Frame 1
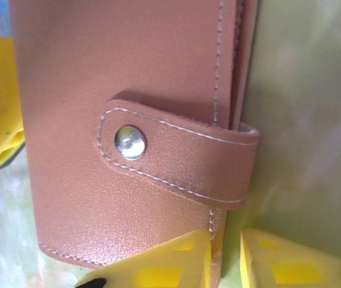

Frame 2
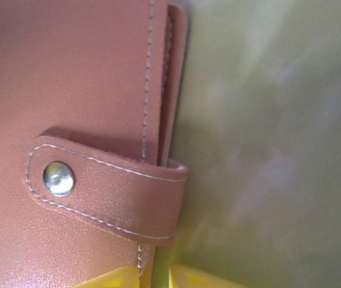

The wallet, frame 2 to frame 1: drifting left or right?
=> right
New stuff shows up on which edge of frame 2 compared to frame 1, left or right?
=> right
